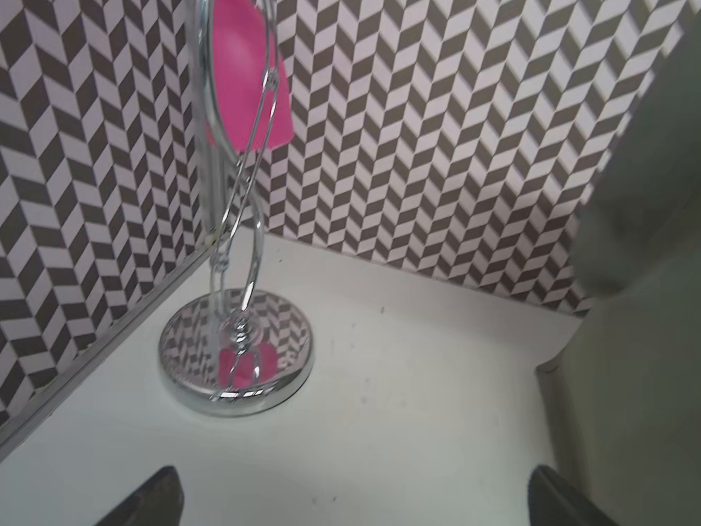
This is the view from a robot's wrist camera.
Distance from the fingertips to the stand at pixel 237,358: 271 mm.
